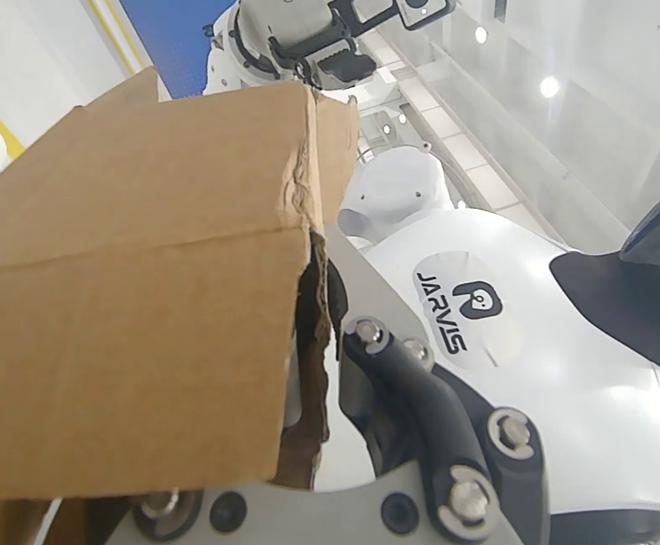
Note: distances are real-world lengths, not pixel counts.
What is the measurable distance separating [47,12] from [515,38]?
17.978ft

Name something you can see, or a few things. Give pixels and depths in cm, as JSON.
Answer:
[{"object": "cardboard", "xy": [100, 317], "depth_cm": 6.9}]

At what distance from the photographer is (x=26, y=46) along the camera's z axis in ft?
5.210

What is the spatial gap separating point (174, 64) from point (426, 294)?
319.5 centimetres

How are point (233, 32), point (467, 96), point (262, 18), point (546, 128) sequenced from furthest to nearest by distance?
point (467, 96) > point (546, 128) > point (233, 32) > point (262, 18)

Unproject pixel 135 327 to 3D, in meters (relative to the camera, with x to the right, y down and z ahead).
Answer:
(-0.033, 0.009, 0.067)

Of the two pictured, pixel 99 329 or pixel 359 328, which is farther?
pixel 359 328

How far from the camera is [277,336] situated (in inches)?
2.57

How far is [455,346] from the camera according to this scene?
28.1cm

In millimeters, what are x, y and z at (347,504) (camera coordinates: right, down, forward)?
(3, 35, 64)

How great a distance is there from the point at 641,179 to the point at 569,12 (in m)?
2.136

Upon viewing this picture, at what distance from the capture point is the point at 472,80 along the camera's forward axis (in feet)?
19.781

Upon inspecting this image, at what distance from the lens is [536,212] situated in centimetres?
571.0

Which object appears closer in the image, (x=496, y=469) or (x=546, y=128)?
(x=496, y=469)

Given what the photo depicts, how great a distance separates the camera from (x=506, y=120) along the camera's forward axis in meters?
5.685

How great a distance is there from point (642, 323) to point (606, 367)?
6.6 cm

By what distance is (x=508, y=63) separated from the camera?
212.48 inches

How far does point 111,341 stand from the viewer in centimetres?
6.6
